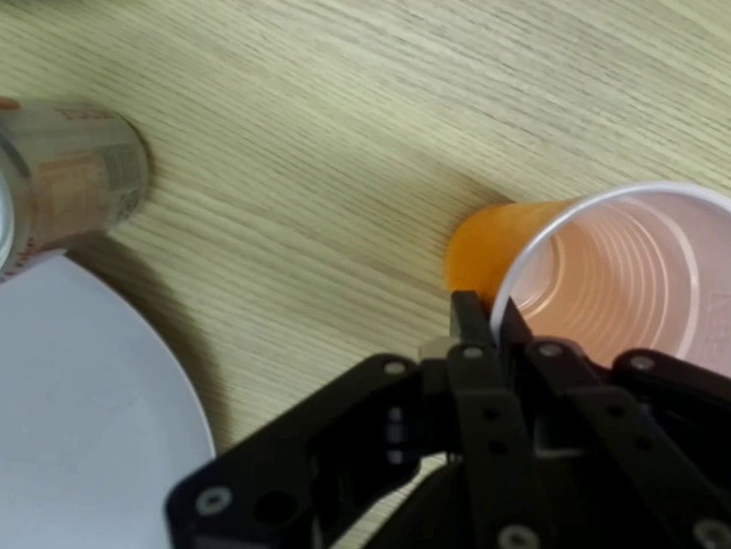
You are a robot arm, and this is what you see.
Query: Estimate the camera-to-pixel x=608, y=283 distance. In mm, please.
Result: Approximately 227mm.
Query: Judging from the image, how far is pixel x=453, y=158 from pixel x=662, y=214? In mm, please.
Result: Approximately 99mm.
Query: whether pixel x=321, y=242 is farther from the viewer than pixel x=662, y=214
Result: Yep.
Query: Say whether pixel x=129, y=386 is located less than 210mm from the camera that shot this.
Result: Nope.
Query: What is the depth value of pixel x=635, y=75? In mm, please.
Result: Approximately 246mm.
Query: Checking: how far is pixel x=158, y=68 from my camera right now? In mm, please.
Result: Approximately 239mm.
